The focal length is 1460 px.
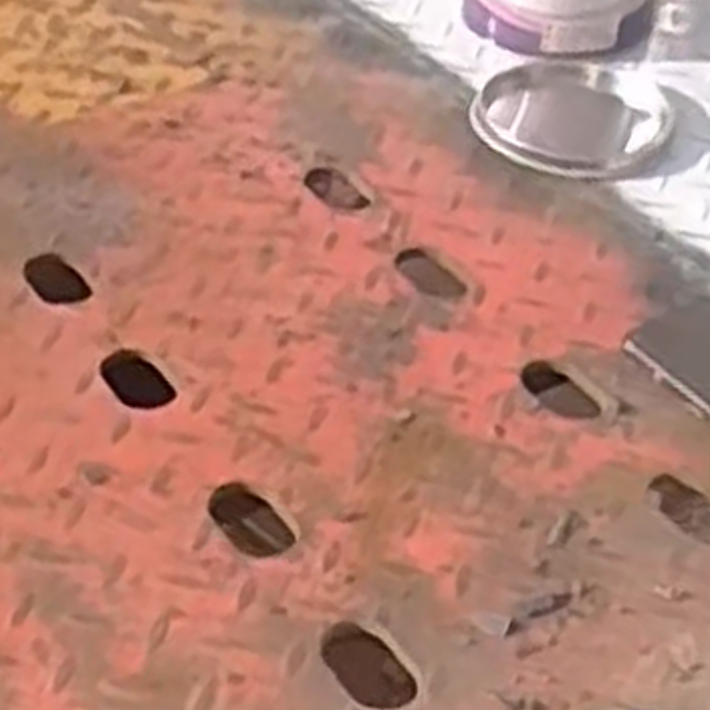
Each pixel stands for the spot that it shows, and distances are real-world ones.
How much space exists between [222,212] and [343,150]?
0.357ft

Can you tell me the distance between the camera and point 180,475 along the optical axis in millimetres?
759

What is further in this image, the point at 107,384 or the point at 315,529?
the point at 107,384

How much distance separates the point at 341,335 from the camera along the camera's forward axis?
854mm

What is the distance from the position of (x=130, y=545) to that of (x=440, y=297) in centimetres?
26.7

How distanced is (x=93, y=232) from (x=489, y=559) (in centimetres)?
35.9

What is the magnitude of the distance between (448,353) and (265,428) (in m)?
0.12

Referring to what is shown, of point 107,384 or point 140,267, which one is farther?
point 140,267

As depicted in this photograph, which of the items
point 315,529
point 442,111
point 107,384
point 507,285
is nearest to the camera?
point 315,529

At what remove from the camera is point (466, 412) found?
80.4cm

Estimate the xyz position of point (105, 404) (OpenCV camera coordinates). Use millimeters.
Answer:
(-136, 27, 800)

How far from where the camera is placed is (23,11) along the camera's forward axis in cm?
116.7

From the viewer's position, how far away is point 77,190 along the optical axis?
96.9 centimetres

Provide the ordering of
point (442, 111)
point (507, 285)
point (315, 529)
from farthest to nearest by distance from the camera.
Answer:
point (442, 111) > point (507, 285) > point (315, 529)

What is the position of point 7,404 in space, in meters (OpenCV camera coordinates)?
(-0.189, 0.027, 0.796)

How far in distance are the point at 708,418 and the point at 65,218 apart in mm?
421

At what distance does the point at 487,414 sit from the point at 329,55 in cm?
42.2

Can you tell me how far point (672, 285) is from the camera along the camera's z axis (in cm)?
90.1

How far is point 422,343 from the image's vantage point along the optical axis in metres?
0.85

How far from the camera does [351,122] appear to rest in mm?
1047

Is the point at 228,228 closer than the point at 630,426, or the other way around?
the point at 630,426

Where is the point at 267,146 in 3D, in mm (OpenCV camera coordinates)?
(-60, -142, 1019)

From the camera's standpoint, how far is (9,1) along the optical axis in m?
1.18
